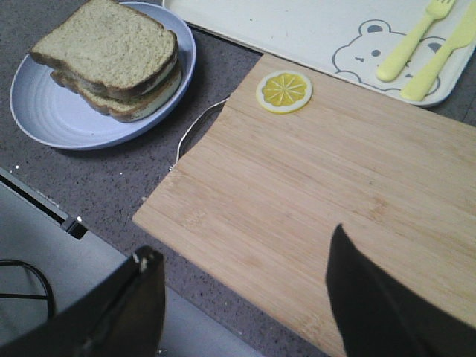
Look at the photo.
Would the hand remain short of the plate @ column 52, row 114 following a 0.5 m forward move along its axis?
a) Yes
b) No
b
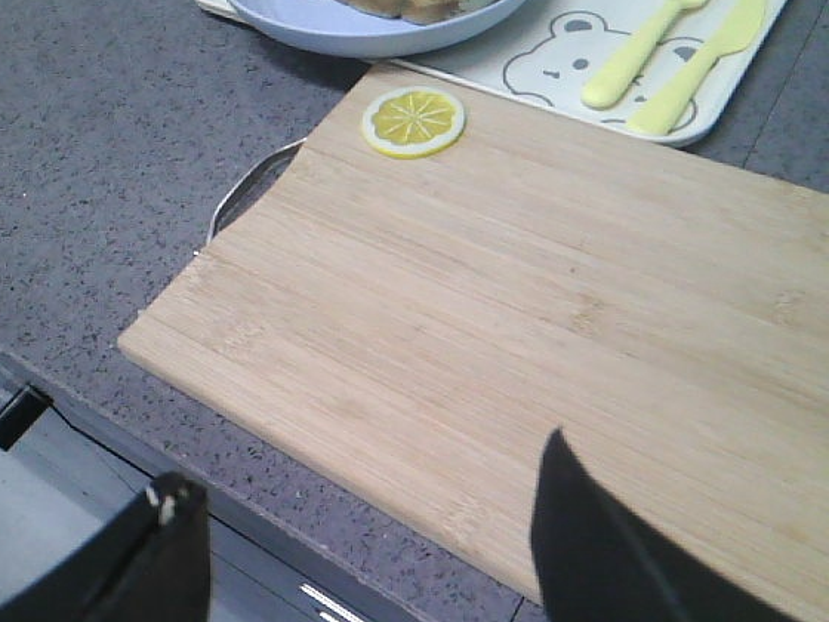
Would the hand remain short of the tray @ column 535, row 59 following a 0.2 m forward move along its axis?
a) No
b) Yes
b
